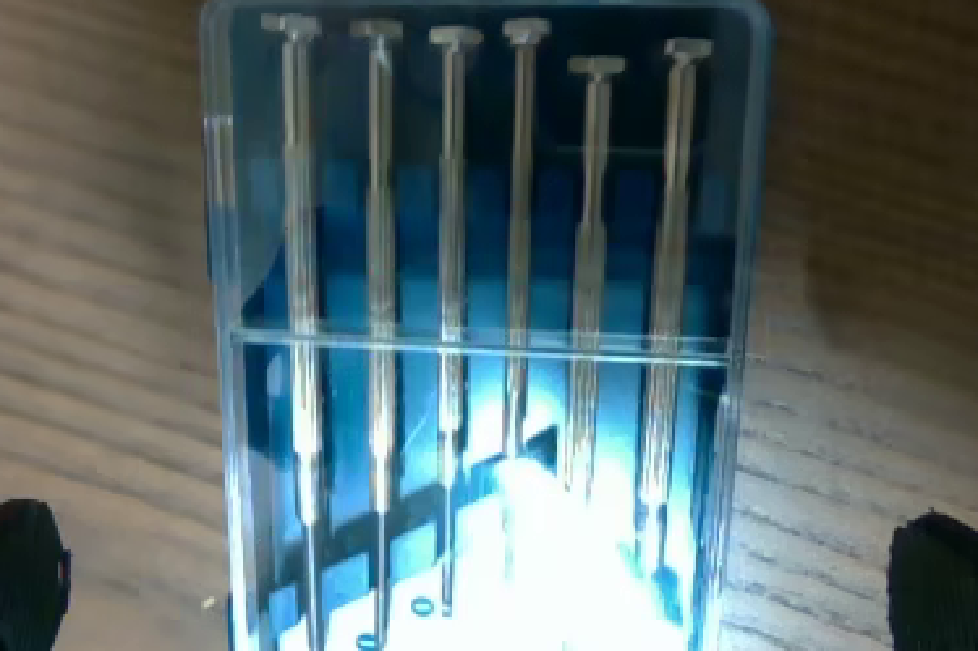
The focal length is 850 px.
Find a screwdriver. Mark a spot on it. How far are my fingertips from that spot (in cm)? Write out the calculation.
Where the fingertips would meet: pixel (471, 554), depth ~ 9.5 cm
Screwdriver: pixel (686, 48), depth ~ 11.3 cm
Ahead = object depth - fingertip depth = 11.3 - 9.5 = 1.8 cm
Right of the fingertips ~ 2.9 cm
Down from the fingertips ~ -6.1 cm
Total distance = sqrt(ahead**2 + right**2 + down**2) = sqrt(1.8**2 + 2.9**2 + (-6.1)**2) = 7.0 cm
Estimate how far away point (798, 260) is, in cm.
12.2
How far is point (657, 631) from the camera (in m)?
0.131
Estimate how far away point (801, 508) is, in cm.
13.0
